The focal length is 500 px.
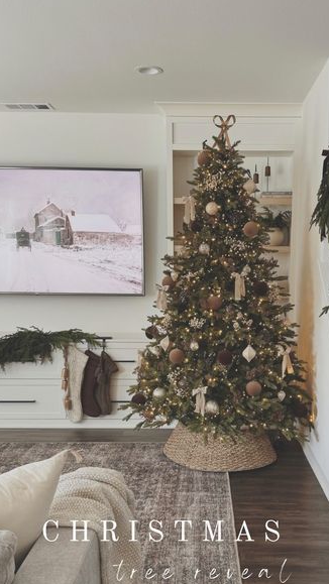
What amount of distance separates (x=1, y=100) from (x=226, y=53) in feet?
6.08

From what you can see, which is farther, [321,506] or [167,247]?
[167,247]

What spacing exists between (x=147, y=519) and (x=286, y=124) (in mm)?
3008

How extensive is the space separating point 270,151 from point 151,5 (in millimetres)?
1891

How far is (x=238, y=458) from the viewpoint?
10.5 ft

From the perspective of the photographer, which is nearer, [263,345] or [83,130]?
[263,345]

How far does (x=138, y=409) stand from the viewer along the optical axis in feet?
11.0

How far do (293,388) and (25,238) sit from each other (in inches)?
96.0

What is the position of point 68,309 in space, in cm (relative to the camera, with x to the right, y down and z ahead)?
(-83, 15, 435)

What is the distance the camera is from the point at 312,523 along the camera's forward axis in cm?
258

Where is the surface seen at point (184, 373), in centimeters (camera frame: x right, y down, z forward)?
(13, 52, 321)

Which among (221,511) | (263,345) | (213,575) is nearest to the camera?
(213,575)

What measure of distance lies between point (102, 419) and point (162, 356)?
3.63ft

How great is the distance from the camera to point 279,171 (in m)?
4.26

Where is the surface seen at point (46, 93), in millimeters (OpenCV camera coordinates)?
(-853, -1442, 3667)

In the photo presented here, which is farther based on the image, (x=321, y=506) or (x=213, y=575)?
(x=321, y=506)

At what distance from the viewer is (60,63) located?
3076 mm

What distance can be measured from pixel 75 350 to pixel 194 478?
1.48 m

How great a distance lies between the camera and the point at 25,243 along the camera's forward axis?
4.19 m

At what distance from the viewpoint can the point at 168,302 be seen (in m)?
3.35

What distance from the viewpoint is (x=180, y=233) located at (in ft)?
11.1

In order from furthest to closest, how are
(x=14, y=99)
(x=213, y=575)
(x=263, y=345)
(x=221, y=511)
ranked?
1. (x=14, y=99)
2. (x=263, y=345)
3. (x=221, y=511)
4. (x=213, y=575)

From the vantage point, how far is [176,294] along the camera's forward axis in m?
3.31
